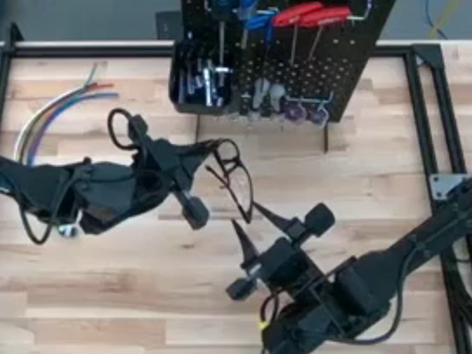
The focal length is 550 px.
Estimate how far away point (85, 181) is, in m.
0.670
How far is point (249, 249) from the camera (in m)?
0.785
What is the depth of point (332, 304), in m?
0.692
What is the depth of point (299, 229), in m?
0.770
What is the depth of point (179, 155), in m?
0.789
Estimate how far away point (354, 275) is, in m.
0.682
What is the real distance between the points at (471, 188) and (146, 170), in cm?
39.4
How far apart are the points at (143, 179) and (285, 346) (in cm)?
27.6
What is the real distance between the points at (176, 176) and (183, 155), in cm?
4.2
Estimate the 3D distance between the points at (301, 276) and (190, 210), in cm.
17.3
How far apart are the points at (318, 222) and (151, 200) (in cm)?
23.1
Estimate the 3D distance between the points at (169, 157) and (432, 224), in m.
0.330
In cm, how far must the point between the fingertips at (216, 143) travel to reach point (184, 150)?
5.3
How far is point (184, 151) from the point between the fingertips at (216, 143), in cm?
5.4
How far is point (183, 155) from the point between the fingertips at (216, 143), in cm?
5.6
